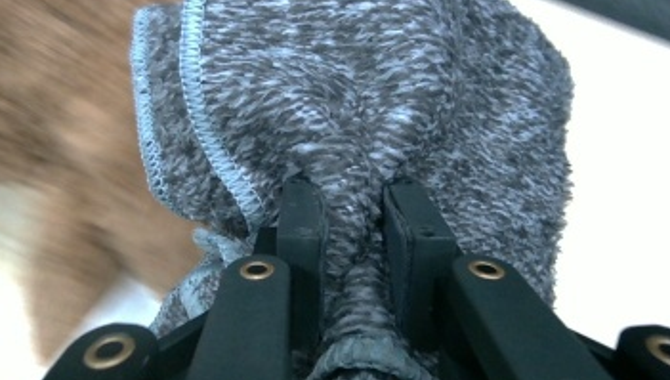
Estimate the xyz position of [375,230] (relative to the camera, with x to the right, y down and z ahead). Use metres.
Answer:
(0.009, 0.009, 0.096)

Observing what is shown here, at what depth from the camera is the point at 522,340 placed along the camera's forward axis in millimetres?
57

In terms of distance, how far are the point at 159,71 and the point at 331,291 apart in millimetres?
85

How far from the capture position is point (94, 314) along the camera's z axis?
0.709 ft

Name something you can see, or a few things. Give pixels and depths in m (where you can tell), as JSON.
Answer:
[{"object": "cloth", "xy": [365, 73], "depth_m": 0.107}, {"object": "bear", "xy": [21, 92]}]

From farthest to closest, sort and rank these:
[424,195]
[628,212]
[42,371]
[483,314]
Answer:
[628,212] → [42,371] → [424,195] → [483,314]

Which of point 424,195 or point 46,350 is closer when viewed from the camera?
point 424,195

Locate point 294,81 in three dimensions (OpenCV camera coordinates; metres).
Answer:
(-0.010, -0.026, 0.098)

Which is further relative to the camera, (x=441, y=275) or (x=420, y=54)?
(x=420, y=54)

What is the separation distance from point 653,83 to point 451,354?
1.155 feet

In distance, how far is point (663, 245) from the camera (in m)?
0.263

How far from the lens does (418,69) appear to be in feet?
0.342

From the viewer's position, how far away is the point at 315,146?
9.4cm

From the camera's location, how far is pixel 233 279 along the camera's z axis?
0.223ft

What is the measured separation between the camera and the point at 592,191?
276 millimetres

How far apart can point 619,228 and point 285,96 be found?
258 millimetres

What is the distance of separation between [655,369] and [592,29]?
0.367 m

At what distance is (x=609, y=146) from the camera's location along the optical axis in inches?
11.55
